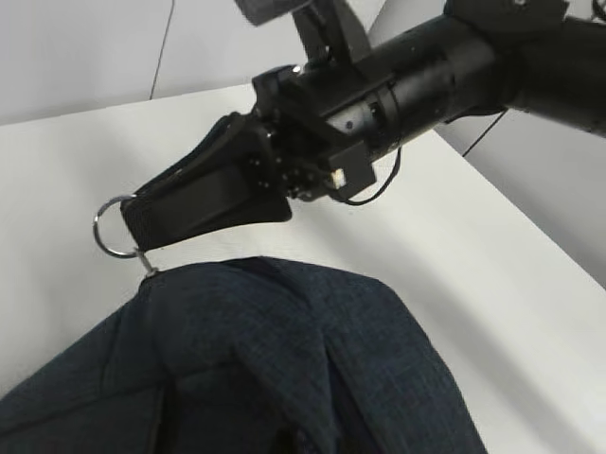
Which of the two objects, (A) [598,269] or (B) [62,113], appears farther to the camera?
(A) [598,269]

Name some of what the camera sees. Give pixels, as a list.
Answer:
- fabric (285,370)

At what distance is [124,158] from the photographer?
451 millimetres

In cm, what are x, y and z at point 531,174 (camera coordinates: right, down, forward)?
(30.3, -4.9, 62.4)

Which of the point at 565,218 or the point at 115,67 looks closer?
the point at 115,67

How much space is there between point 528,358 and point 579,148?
266 mm

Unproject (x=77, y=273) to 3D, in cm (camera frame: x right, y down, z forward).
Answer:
(-17.7, 4.9, 36.8)

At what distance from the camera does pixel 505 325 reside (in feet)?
1.625

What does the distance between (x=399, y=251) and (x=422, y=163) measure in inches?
6.73

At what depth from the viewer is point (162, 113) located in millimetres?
506

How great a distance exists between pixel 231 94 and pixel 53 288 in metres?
0.315

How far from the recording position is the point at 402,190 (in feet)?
1.889

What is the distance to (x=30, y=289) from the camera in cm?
34.8

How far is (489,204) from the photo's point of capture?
0.629m

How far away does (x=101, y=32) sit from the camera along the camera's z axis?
398 mm

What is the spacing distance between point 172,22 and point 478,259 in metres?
0.416

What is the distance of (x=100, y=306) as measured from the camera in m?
0.360
